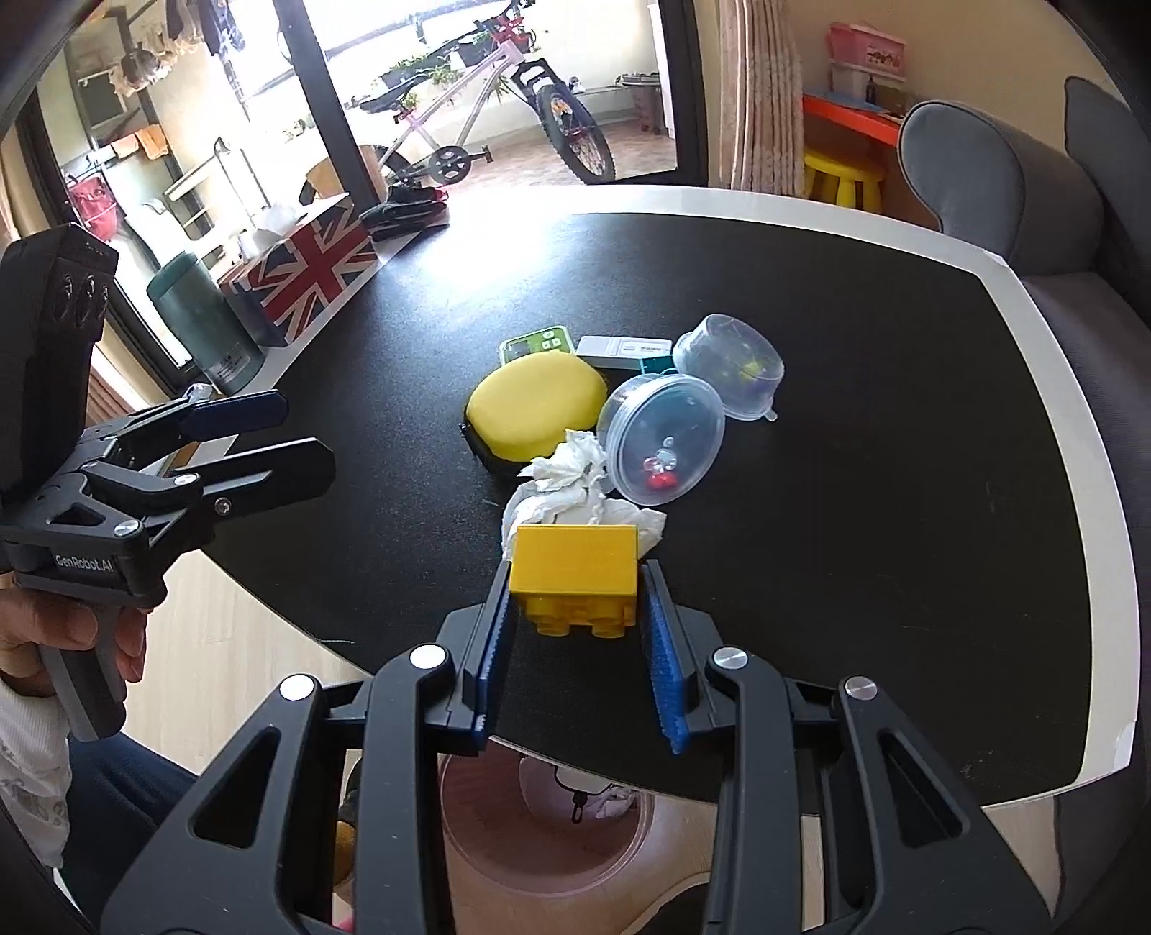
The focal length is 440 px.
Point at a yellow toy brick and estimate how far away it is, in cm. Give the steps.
Location: (573, 576)
Edges: (510, 580), (637, 582)
Apparent span = sqrt((637 - 510)^2 + (582 - 580)^2) = 127 px
Physical span ≈ 3.1 cm
Depth = focal length * physical span / apparent span = 440 * 3.1 / 127 = 10.7 cm
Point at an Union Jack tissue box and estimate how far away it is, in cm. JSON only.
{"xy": [321, 264], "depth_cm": 38.5}
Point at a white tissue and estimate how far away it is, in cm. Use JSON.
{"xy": [565, 488], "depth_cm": 16.6}
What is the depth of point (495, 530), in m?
0.213
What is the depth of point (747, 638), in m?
0.161
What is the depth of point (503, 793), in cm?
44.9
